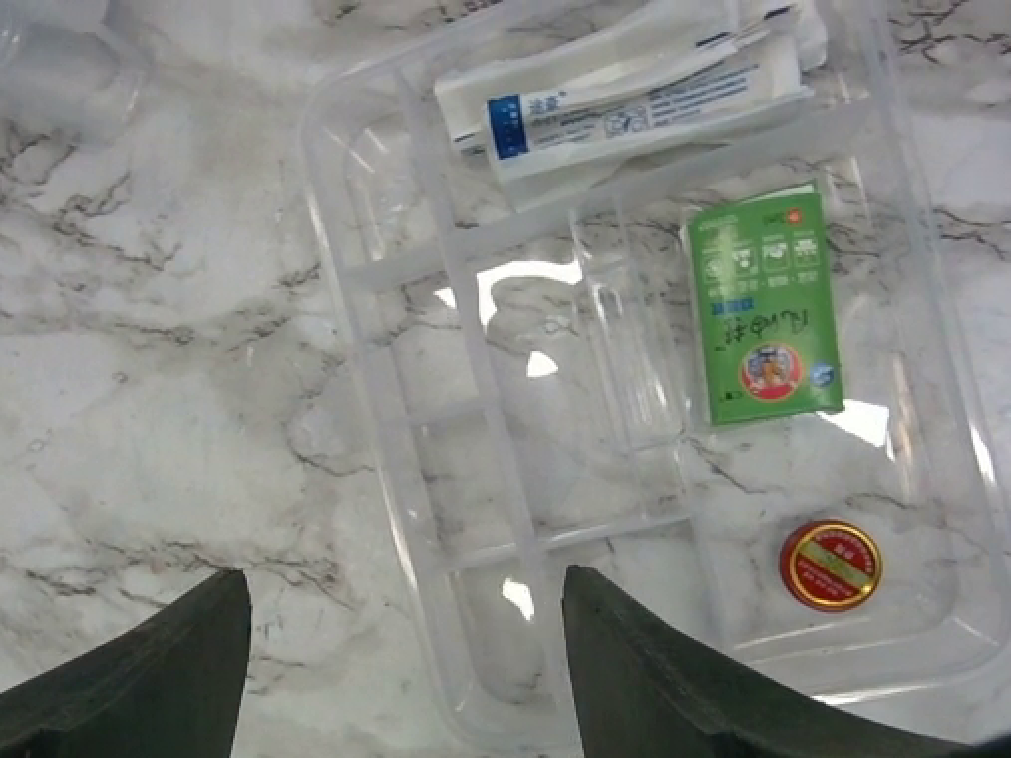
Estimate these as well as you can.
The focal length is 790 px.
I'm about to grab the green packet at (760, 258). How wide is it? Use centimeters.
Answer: 3.2 centimeters wide.
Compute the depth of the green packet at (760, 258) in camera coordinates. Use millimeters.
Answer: The green packet at (760, 258) sits about 202 millimeters away.
